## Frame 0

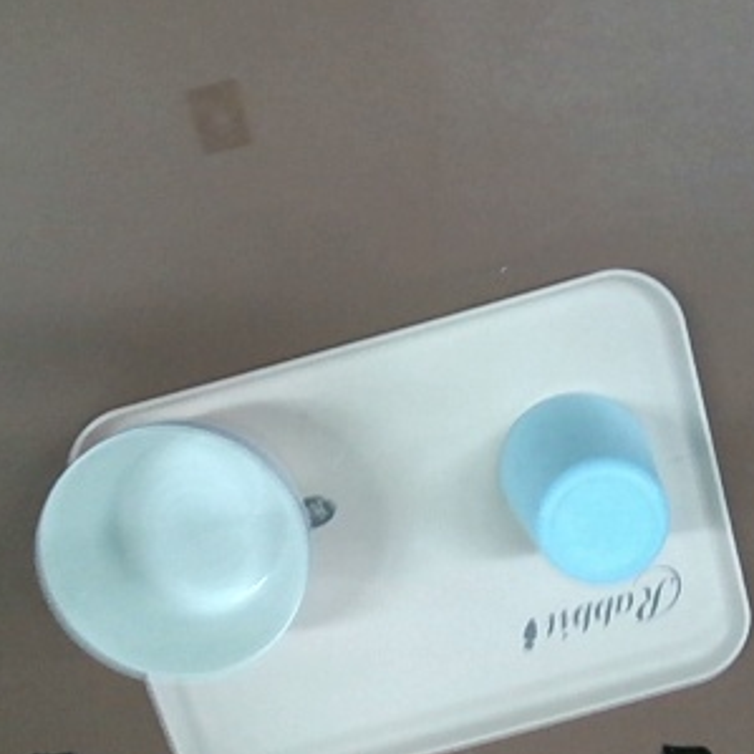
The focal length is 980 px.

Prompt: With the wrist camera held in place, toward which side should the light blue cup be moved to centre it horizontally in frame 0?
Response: left

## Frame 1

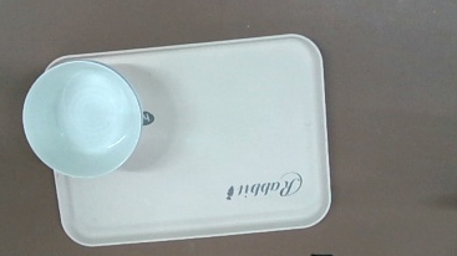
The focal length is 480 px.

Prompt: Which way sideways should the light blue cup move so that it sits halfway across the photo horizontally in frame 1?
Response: right

